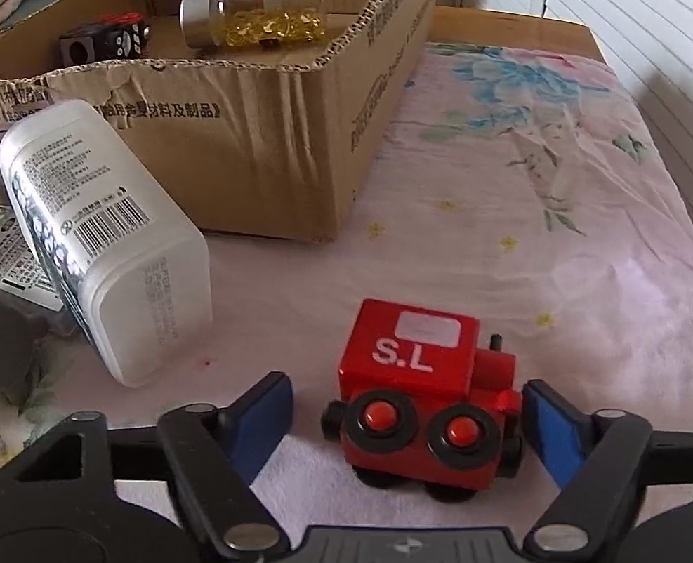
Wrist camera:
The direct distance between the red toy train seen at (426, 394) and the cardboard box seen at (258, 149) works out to 0.101 m.
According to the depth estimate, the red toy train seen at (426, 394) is 0.125 m from the camera.
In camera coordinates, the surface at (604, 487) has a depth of 0.065 m.
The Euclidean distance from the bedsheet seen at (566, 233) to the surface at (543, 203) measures 0.022 m.
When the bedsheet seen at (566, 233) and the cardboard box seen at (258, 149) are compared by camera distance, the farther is the bedsheet.
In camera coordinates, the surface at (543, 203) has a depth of 0.219 m.
